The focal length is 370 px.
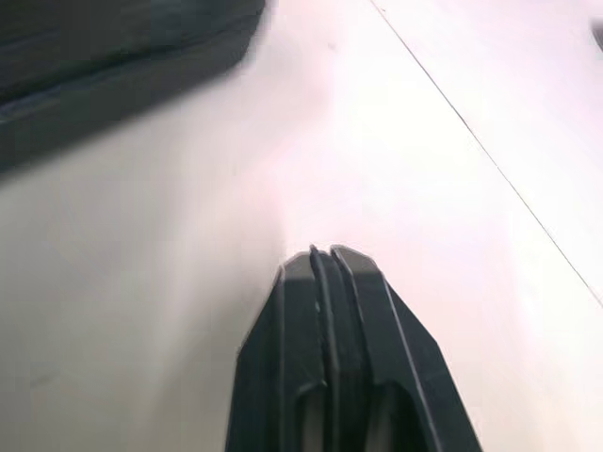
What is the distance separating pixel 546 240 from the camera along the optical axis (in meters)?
0.20

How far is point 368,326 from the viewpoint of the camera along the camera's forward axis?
6.1 cm

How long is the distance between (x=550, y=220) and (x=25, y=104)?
246 millimetres

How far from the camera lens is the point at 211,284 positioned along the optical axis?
118 millimetres

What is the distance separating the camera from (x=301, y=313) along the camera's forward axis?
6.3 cm

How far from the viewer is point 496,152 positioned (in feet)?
0.73

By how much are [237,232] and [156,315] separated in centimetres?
3.8

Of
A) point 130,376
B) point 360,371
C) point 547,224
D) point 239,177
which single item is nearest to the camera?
point 360,371

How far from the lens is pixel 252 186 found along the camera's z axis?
0.458 ft

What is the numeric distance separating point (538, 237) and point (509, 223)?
0.83 inches

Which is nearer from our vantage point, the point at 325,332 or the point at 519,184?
the point at 325,332

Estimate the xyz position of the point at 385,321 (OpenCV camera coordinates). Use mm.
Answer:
(14, 17, 63)

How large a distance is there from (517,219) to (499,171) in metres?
0.03

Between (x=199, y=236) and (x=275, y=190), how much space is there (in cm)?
3.5

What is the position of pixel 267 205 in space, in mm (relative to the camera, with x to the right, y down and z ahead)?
(-13, -7, 139)

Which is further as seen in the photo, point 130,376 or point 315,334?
point 130,376

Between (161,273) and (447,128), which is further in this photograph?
(447,128)

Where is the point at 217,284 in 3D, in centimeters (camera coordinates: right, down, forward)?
(-2.7, 2.0, 11.9)

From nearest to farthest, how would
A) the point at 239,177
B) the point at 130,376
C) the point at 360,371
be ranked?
the point at 360,371 < the point at 130,376 < the point at 239,177

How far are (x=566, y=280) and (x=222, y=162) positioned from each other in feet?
0.62

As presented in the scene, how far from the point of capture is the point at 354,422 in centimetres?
5.8

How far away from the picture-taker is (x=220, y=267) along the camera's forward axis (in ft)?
0.40

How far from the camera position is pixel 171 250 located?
11.9cm
